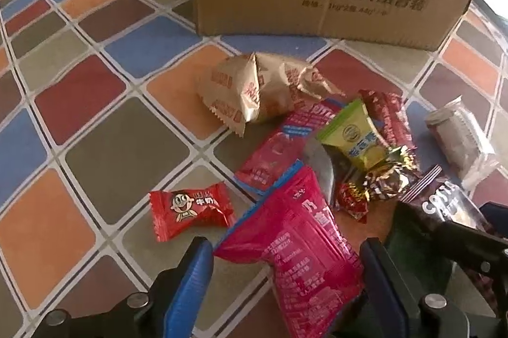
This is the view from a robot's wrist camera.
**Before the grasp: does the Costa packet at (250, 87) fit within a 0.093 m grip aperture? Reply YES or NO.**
YES

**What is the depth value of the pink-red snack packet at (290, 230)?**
11.5 cm

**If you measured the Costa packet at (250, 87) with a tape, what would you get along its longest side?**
6.3 cm

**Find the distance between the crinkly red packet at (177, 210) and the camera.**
13.7 cm

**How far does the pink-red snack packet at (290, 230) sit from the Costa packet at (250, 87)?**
8.0 cm

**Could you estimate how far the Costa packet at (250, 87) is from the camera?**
15.4 cm

